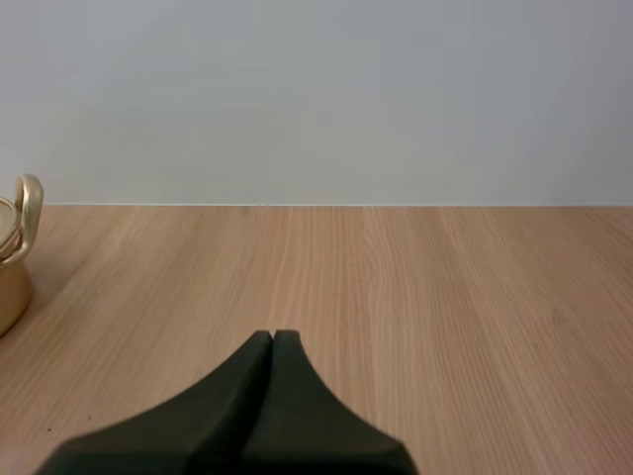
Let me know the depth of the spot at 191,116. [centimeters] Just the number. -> 38.2
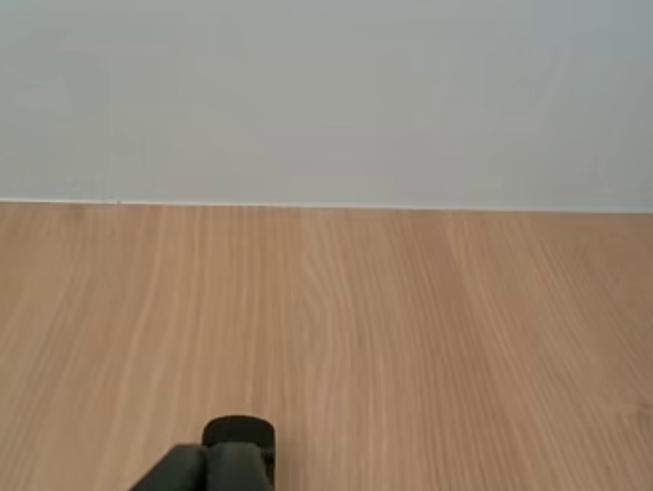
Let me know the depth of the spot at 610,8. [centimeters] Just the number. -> 38.2
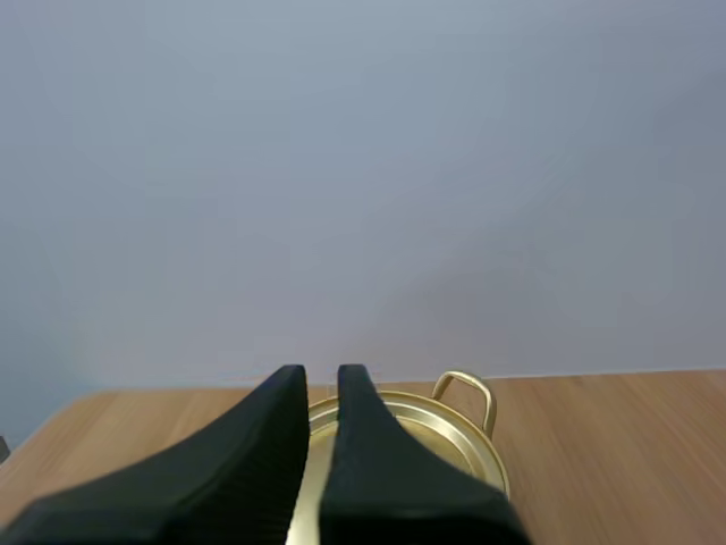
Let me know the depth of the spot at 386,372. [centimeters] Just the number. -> 47.3
